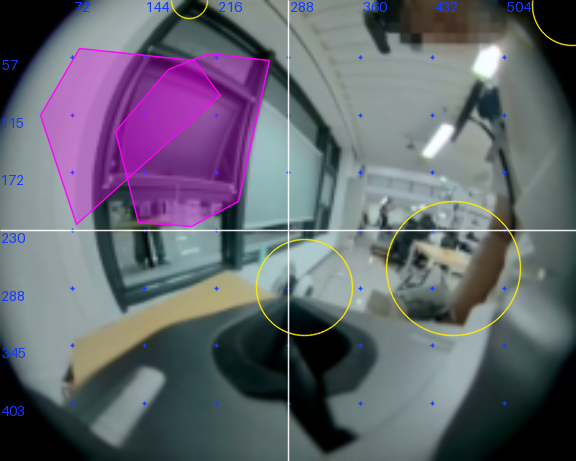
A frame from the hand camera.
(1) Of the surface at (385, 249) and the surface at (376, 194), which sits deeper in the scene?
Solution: surface at (376, 194)
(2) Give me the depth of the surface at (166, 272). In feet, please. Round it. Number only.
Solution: 3
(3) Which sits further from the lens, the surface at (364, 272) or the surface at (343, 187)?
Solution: surface at (343, 187)
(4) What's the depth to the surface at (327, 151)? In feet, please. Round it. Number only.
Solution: 7
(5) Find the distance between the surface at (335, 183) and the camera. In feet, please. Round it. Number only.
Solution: 9
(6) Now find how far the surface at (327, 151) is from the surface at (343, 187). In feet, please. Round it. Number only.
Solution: 3
